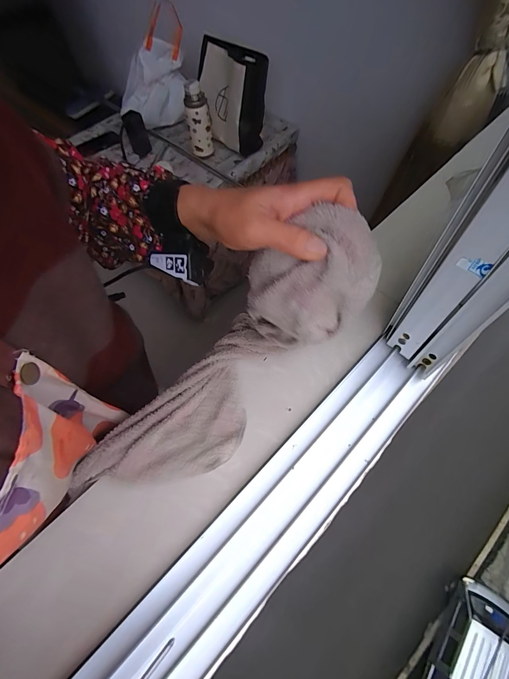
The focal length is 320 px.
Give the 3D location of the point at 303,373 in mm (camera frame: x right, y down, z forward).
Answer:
(53, 37, 343)

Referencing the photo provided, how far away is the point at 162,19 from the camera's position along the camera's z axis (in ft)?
3.567

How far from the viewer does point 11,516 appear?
205mm

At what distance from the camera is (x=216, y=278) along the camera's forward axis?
1457mm

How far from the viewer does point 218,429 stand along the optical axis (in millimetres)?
315

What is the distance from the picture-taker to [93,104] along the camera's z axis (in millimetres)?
1488

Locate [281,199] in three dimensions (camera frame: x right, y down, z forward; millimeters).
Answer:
(21, -108, 250)

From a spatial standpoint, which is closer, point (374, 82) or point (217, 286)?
point (374, 82)

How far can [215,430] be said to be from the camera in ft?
1.031

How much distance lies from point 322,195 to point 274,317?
0.328 feet

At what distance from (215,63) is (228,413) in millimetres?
1327

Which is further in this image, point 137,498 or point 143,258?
point 143,258

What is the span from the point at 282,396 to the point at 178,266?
0.551 feet

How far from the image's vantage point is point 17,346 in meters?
0.211

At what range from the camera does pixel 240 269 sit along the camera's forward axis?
1544 millimetres

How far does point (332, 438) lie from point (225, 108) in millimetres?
1328

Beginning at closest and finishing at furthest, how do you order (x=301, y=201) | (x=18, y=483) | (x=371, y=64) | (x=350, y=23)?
(x=18, y=483)
(x=301, y=201)
(x=350, y=23)
(x=371, y=64)

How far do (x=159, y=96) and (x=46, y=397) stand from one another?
4.634 feet

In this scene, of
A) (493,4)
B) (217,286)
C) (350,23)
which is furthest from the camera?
(217,286)

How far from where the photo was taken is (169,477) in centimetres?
29.0

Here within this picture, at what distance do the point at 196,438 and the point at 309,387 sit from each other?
0.125 meters

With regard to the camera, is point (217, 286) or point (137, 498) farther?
point (217, 286)

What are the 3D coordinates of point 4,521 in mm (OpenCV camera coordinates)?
(-157, 114, 201)
